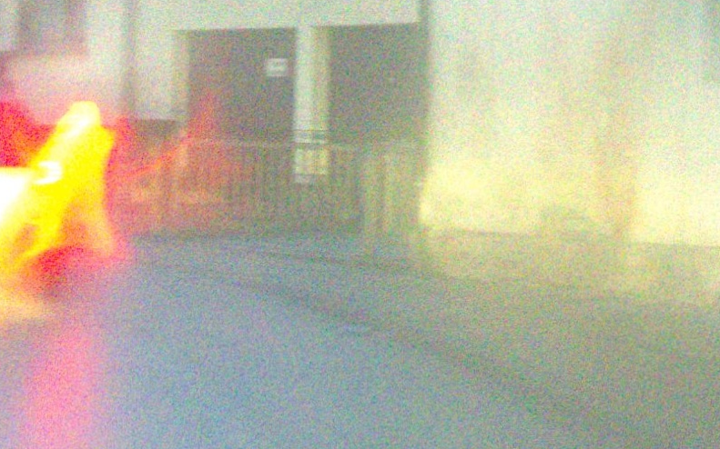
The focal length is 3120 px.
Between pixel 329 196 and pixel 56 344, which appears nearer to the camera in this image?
pixel 56 344

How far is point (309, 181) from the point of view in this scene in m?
33.2

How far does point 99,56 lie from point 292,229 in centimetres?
745

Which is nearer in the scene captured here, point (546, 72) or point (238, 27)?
point (546, 72)

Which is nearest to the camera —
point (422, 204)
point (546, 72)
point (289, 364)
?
point (289, 364)

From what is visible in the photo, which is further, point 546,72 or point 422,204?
point 422,204

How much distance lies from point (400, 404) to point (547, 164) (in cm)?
709

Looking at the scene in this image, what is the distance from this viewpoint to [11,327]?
19658 millimetres

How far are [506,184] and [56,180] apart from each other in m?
3.92

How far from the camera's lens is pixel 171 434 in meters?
13.5

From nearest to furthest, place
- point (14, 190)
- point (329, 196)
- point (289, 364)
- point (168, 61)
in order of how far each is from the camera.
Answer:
1. point (289, 364)
2. point (14, 190)
3. point (329, 196)
4. point (168, 61)

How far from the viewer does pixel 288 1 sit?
110 ft

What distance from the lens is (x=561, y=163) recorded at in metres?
21.7

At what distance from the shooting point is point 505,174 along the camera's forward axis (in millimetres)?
22404

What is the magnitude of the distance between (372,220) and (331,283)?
26.2 ft

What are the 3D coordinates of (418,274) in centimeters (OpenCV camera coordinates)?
(44, 38, 2331)

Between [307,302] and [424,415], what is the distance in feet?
21.9

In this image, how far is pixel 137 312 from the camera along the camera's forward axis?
1992cm

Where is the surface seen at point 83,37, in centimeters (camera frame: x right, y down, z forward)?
(-322, -216, 3617)

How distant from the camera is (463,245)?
2284 cm

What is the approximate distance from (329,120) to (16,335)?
13.6 m

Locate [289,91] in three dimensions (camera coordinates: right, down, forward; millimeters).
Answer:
(-767, -1426, 33545)

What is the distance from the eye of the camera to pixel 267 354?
1714 centimetres
